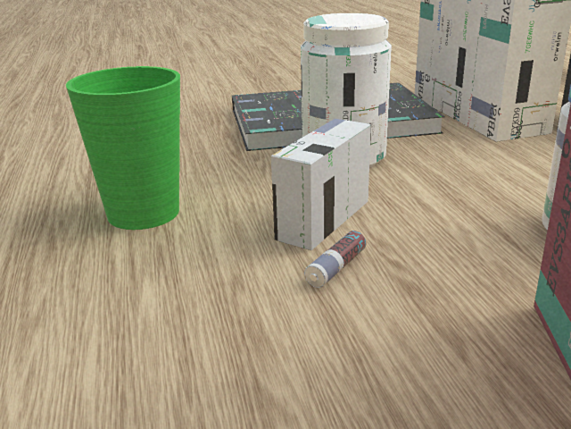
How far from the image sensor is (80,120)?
15.49 inches

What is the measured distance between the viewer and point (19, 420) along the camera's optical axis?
27.0 cm

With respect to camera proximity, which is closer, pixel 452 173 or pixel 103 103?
pixel 103 103

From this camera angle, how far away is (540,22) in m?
0.521

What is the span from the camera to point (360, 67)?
0.465 m

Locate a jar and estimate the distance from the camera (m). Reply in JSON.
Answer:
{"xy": [347, 74], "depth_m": 0.467}

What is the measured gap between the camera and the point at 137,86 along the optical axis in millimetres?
440

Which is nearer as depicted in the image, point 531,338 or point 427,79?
point 531,338

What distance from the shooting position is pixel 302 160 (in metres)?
0.371

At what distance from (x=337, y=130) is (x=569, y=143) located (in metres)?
0.166

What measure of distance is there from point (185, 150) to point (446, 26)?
0.284 meters

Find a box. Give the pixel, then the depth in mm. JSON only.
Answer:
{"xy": [320, 182], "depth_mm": 383}

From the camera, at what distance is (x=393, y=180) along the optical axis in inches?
19.31

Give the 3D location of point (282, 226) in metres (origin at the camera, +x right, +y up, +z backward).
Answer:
(-0.002, -0.008, -0.398)

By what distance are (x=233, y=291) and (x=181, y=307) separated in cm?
3.1

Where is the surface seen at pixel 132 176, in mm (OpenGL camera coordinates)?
(-100, 25, -404)

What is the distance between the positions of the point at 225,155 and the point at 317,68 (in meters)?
0.125

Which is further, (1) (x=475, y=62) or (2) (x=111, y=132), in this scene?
(1) (x=475, y=62)

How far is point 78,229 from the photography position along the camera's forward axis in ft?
1.412
